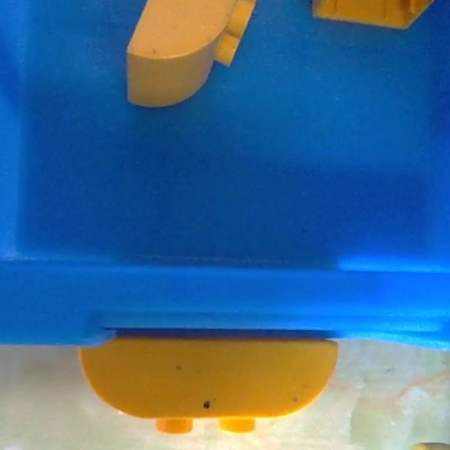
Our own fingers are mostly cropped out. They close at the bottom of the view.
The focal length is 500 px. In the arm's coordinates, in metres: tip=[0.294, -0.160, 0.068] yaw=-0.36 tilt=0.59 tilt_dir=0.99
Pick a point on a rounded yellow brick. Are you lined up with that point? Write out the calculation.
Rounded yellow brick: pixel (209, 376)
Where the gripper would land: (188, 413)
Offset right in the picture ≈ 0.005 m
Offset up in the picture ≈ 0.009 m
Picture right, in the arm's axes = (cos(yaw), sin(yaw)) = (cos(-0.36), sin(-0.36)) = (0.936, -0.352)
Picture up, in the arm's axes = (-sin(yaw), cos(yaw)) = (0.352, 0.936)
Move = offset right × picture right + offset up × picture up = 0.005 × (0.936, -0.352) + 0.009 × (0.352, 0.936) = (0.008, 0.007) m
Target = tip + move = (0.294, -0.160) + (0.008, 0.007) = (0.302, -0.153) m
Distance to move = √(0.008² + 0.007²) = 0.011 m
Lined up (within 0.02 m)? 0.011 < 0.02, so yes
